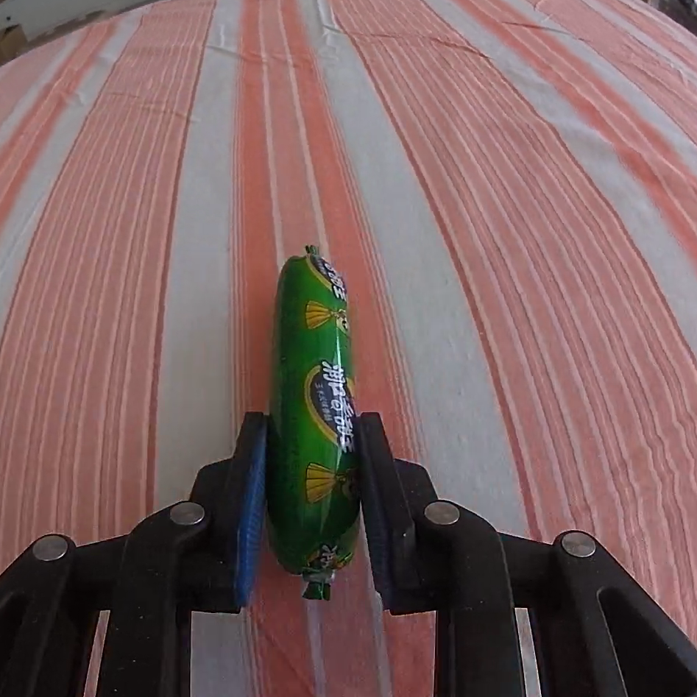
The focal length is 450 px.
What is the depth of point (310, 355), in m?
0.110
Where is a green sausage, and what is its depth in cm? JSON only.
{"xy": [313, 498], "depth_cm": 9.2}
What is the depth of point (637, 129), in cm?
19.5
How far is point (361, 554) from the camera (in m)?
0.109
